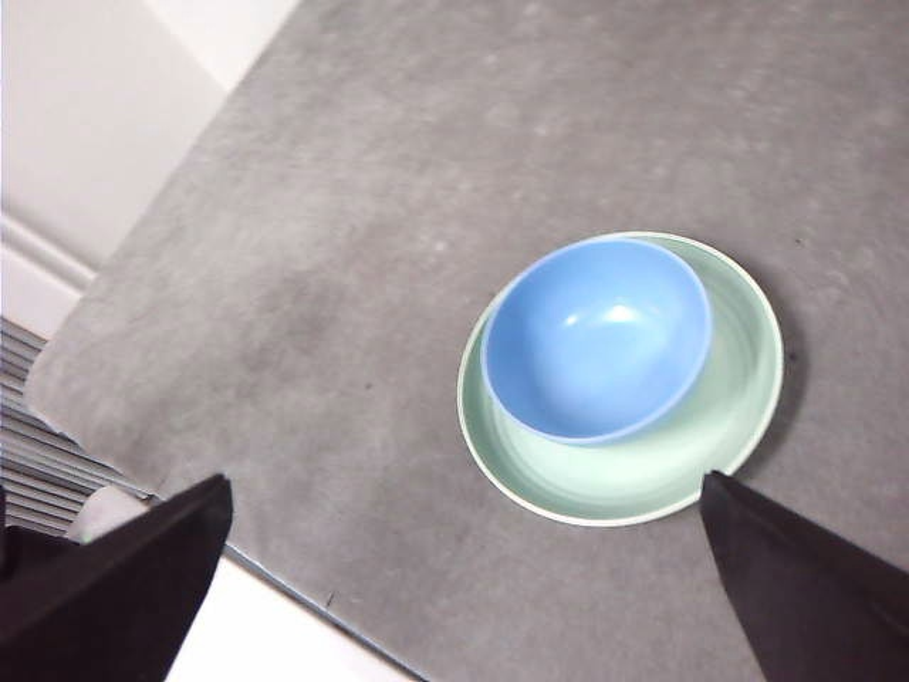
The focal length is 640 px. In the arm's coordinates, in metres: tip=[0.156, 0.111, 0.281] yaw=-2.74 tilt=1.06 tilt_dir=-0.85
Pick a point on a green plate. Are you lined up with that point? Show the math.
Green plate: at (639, 479)
Going straight down, the gripper lands at: (724, 675)
Offset right in the image ≈ -0.024 m
Offset up in the image ≈ 0.102 m
Image right, in the arm's axes = (cos(yaw), sin(yaw)) = (cos(-2.74), sin(-2.74)) = (-0.920, -0.391)
Image up, in the arm's axes = (-sin(yaw), cos(yaw)) = (0.391, -0.920)
Move = offset right × image right + offset up × image up = -0.024 × (-0.920, -0.391) + 0.102 × (0.391, -0.920) = (0.062, -0.084) m
Target = tip + move = (0.156, 0.111) + (0.062, -0.084) = (0.218, 0.027) m
Length of the move = √(0.062² + (-0.084)²) = 0.104 m
Lined up (within 0.02 m)? 0.104 ≥ 0.02, so no
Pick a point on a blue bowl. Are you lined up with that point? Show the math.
Blue bowl: at (598, 334)
Going straight down, the gripper lands at: (724, 675)
Offset right in the image ≈ -0.036 m
Offset up in the image ≈ 0.207 m
Image right, in the arm's axes = (cos(yaw), sin(yaw)) = (cos(-2.74), sin(-2.74)) = (-0.920, -0.391)
Image up, in the arm's axes = (-sin(yaw), cos(yaw)) = (0.391, -0.920)
Move = offset right × image right + offset up × image up = -0.036 × (-0.920, -0.391) + 0.207 × (0.391, -0.920) = (0.114, -0.176) m
Target = tip + move = (0.156, 0.111) + (0.114, -0.176) = (0.270, -0.065) m
Length of the move = √(0.114² + (-0.176)²) = 0.210 m
Lined up (within 0.02 m)? 0.210 ≥ 0.02, so no
